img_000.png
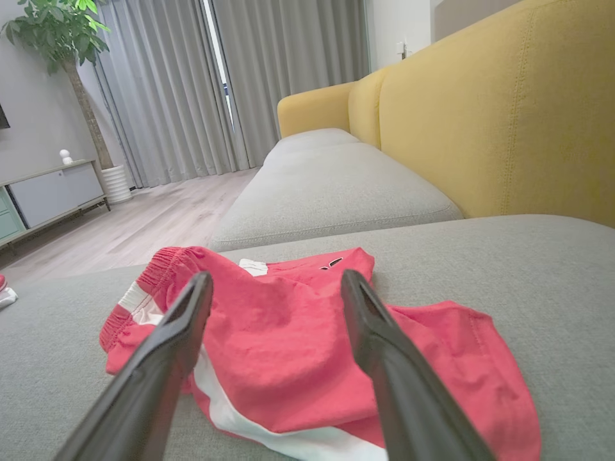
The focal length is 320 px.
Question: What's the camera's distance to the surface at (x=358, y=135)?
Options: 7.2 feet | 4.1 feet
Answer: 7.2 feet

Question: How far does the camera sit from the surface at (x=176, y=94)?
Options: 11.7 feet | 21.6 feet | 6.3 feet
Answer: 11.7 feet

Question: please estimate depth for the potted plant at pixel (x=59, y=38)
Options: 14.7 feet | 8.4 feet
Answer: 8.4 feet

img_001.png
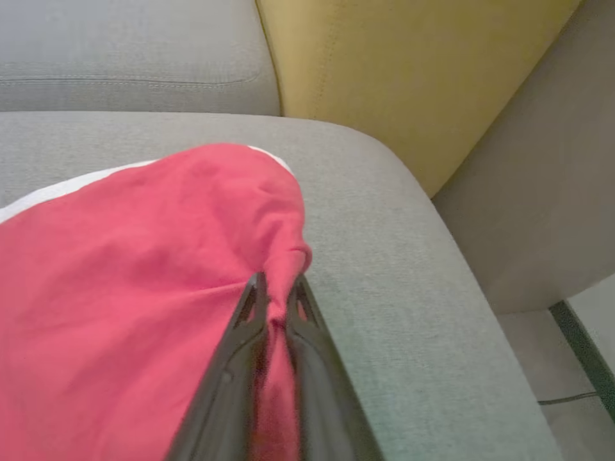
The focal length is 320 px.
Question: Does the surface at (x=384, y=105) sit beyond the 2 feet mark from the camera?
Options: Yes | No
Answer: No

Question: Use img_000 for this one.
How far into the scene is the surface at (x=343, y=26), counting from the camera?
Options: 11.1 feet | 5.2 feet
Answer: 11.1 feet

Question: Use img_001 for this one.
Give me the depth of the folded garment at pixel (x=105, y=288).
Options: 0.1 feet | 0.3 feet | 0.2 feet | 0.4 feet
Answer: 0.4 feet

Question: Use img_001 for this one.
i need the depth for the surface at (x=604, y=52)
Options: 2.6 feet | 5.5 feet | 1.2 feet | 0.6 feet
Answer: 1.2 feet

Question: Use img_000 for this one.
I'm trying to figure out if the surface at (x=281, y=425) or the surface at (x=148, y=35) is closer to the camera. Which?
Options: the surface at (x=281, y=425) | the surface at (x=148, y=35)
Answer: the surface at (x=281, y=425)

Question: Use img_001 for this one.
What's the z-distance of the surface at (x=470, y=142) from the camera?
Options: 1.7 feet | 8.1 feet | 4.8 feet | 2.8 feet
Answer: 1.7 feet

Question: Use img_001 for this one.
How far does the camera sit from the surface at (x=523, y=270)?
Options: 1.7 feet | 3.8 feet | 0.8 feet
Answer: 1.7 feet

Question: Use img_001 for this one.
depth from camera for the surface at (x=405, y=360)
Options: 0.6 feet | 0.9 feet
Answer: 0.6 feet

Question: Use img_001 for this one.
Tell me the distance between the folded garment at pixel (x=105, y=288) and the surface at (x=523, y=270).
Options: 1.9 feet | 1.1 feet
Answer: 1.9 feet

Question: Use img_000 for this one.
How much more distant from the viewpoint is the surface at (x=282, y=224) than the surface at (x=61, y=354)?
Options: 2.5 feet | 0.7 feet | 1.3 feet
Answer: 1.3 feet

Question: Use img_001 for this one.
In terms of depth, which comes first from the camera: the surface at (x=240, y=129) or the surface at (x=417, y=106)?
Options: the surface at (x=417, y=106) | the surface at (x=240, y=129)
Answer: the surface at (x=240, y=129)

